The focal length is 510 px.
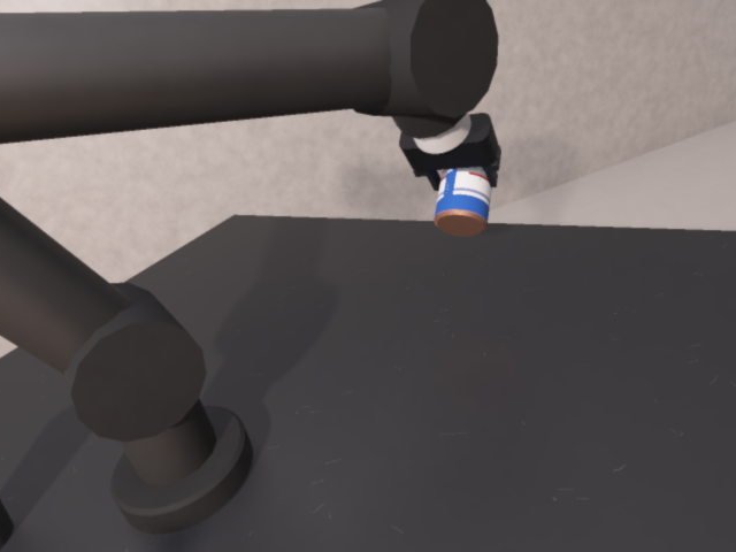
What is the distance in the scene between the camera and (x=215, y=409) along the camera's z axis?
56.1 cm

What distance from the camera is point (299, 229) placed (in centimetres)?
109.3

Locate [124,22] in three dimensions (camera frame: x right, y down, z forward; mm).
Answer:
(-168, -175, 338)

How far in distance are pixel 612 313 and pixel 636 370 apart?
4.16 inches

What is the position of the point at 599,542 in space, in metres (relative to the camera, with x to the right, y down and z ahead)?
(0.174, 0.201, 0.396)

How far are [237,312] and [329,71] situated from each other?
507mm

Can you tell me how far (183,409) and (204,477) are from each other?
0.08 metres

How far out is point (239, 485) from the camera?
1.627 ft

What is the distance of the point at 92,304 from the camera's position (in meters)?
0.39

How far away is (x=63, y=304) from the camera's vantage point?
1.227 feet

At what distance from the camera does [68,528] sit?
0.50m

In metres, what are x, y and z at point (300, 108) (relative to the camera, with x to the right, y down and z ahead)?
(-0.058, -0.142, 0.427)

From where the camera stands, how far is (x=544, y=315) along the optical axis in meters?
0.66

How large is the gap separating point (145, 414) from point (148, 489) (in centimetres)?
10.8

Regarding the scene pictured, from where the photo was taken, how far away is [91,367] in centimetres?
38.1

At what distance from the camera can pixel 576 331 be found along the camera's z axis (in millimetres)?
616
